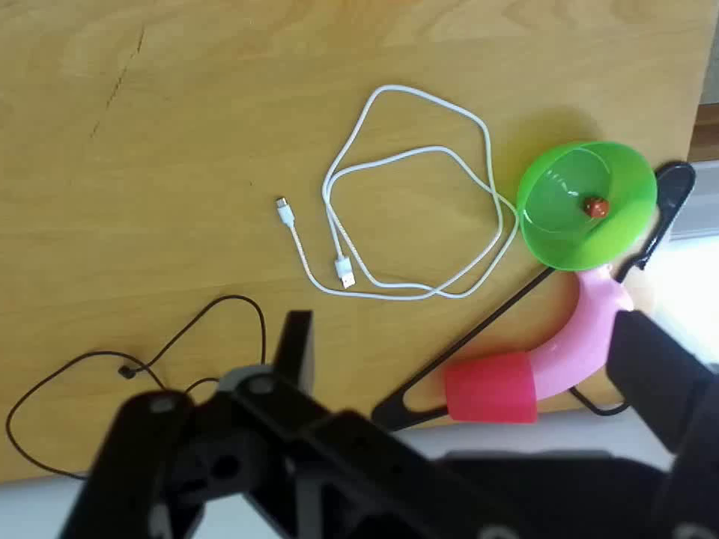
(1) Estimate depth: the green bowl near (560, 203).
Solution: I'd estimate 20.7 inches.
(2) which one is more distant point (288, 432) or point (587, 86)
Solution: Point (587, 86) sits farther back.
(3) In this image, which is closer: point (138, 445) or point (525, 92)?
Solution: Point (138, 445), it seems.
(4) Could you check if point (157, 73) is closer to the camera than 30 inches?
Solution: Yes.
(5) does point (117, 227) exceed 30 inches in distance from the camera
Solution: No.
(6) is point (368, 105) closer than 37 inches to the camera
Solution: Yes.
